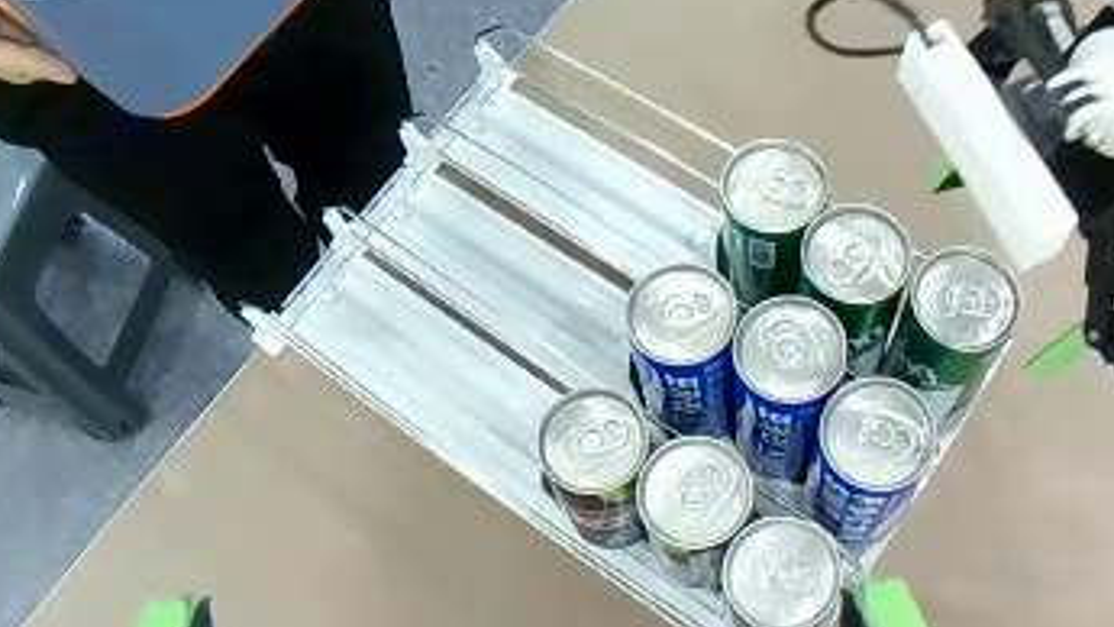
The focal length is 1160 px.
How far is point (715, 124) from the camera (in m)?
0.73
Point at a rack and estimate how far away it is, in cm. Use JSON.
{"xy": [466, 276], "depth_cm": 70.5}
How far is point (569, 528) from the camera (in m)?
0.62
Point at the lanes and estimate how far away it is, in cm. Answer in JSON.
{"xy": [498, 192], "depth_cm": 72.7}
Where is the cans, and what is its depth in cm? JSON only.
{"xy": [786, 402], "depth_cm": 49.9}
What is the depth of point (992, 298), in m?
0.50
